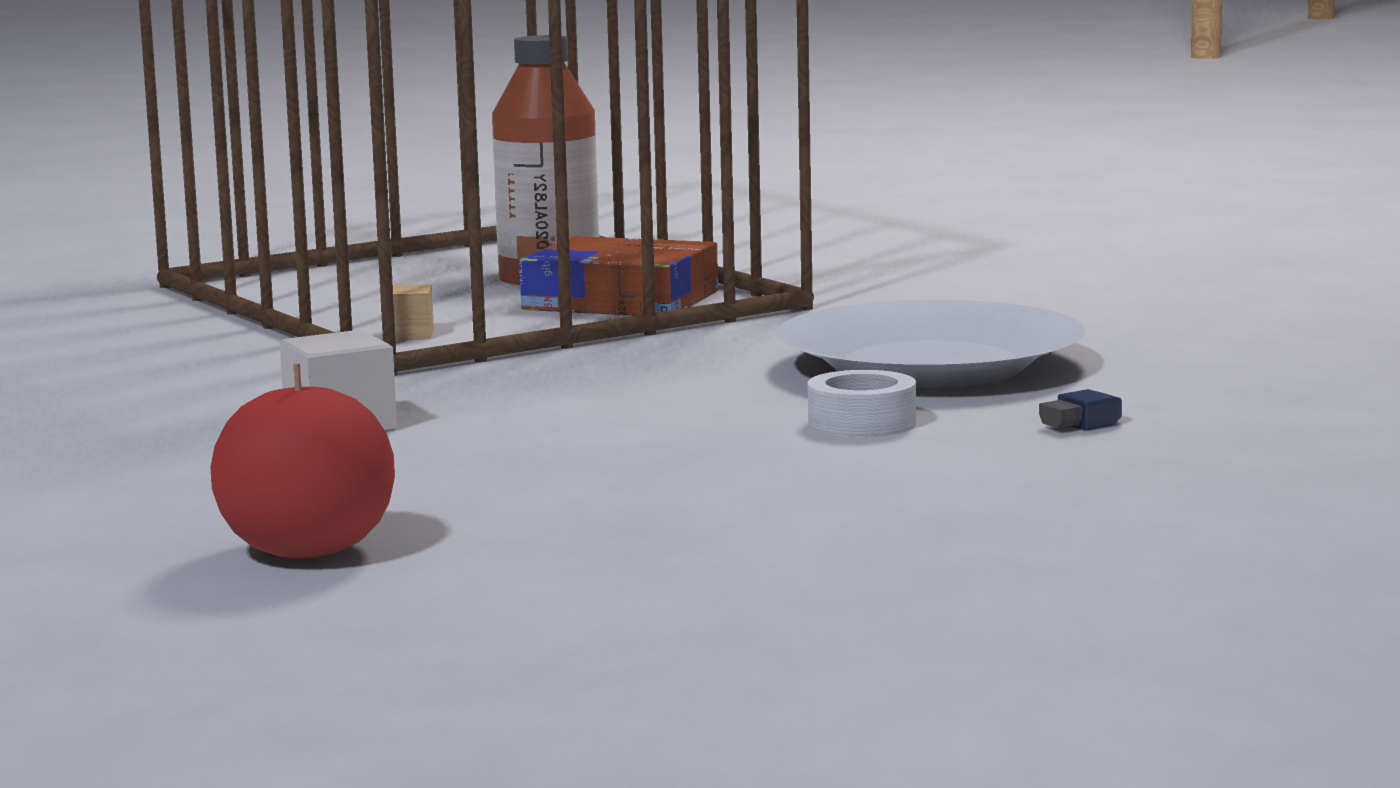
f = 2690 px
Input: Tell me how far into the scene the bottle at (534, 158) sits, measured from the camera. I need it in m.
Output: 1.50 m
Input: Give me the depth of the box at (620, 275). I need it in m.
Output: 1.42 m
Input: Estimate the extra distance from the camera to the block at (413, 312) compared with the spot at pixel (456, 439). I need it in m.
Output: 0.20 m
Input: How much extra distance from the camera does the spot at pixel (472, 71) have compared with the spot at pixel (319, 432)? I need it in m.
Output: 0.31 m
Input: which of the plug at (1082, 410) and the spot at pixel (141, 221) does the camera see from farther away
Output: The spot at pixel (141, 221)
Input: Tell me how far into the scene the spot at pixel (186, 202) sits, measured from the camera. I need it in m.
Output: 1.48 m
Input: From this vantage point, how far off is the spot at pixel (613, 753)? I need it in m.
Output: 0.80 m
